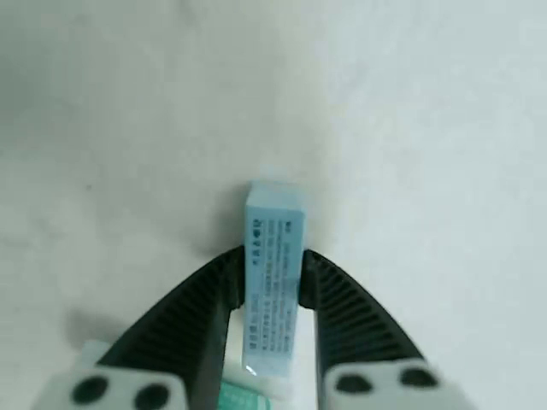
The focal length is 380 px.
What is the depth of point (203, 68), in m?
0.123
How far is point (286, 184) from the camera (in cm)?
14.5
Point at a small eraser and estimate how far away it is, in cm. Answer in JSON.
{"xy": [271, 226], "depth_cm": 12.0}
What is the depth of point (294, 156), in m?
0.140
